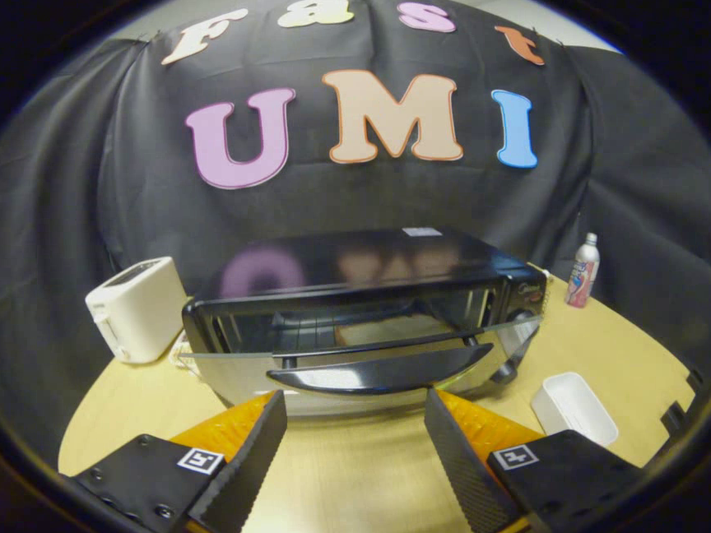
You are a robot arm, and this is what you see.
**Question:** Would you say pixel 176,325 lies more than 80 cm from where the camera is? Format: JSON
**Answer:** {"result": false}

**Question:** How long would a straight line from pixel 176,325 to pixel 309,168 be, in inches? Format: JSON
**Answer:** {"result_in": 20}

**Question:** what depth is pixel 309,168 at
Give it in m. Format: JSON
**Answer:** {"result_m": 0.61}

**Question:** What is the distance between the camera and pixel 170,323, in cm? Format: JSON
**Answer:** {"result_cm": 42}

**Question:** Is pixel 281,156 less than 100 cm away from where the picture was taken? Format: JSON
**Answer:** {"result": true}

